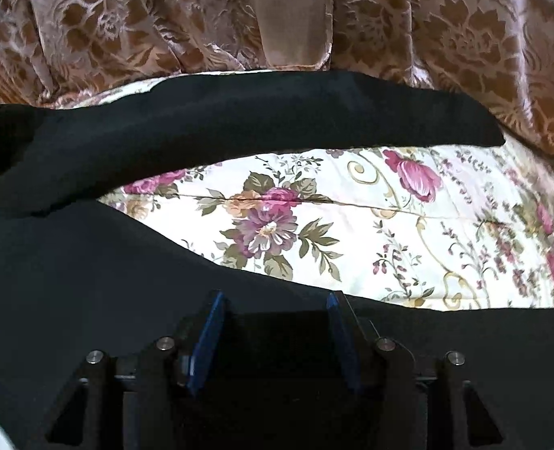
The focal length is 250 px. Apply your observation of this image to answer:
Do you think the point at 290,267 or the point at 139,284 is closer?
the point at 139,284

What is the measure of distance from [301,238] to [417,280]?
9.2cm

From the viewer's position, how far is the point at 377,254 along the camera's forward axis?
0.166 metres

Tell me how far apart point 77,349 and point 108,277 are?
0.052 meters

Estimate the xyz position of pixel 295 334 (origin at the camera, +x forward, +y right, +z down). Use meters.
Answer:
(0.114, 0.009, 0.054)

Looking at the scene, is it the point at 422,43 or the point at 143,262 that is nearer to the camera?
the point at 143,262

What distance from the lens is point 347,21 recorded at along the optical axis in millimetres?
273

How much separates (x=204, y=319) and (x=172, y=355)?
0.024 m

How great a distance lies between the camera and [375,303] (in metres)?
0.134

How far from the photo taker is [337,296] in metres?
0.117

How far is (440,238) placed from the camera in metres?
0.177

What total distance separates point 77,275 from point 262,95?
214mm

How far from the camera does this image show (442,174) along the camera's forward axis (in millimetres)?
222

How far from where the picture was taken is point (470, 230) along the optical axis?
0.184 metres

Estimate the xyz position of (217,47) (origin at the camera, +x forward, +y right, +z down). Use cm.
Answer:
(30.9, -9.3, -27.9)

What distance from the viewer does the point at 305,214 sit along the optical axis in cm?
18.2

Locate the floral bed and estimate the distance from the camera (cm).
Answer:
(418,207), 19.5 cm

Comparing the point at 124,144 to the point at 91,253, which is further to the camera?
the point at 124,144
